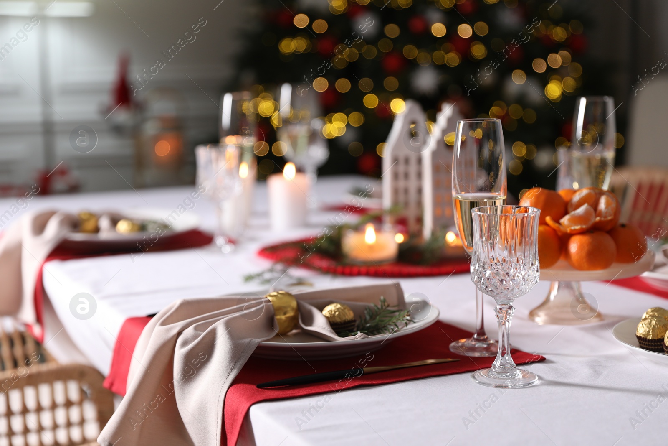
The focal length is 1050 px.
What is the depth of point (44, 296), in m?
1.43
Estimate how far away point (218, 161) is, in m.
1.53
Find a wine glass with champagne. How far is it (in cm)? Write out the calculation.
Pixel: (476, 194)
Endpoints: (474, 354), (478, 120)
Span in pixels = √((478 - 474)² + (354 - 120)²) = 234 px
True span ≈ 23.0 cm
Depth = focal length · true span / span in pixels = 1050 · 23.0 / 234 = 103.2 cm
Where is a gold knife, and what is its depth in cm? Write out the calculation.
Pixel: (349, 372)
Endpoints: (255, 386), (457, 360)
Span in pixels = √((457 - 255)² + (386 - 360)²) = 204 px
True span ≈ 18.0 cm
Depth = focal length · true span / span in pixels = 1050 · 18.0 / 204 = 92.6 cm
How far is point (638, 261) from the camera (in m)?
1.09
